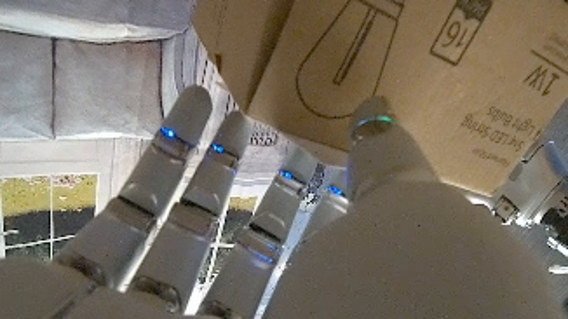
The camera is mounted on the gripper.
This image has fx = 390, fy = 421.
### Is it the spot at (307, 20) or the spot at (147, 75) that's closer to the camera?
the spot at (307, 20)

### What distance is the spot at (72, 77) from the camera at? [cm] No need to be exact.
approx. 61 cm

### I want to know how far the spot at (323, 112) is from the camera. [cm] No need to be exact.
approx. 15 cm

### How long would a straight line from the spot at (72, 77) to the spot at (147, 75) be? [cm] No need to be exact.
approx. 11 cm

### Distance from camera: which is greater, the spot at (37, 13) or the spot at (485, 98)?
the spot at (37, 13)

### What is the distance between the camera and the spot at (77, 51)? [cm] No need to be exact.
approx. 60 cm

### The spot at (485, 98) and the spot at (37, 13): distance? [cm] No need to be exact.
approx. 58 cm

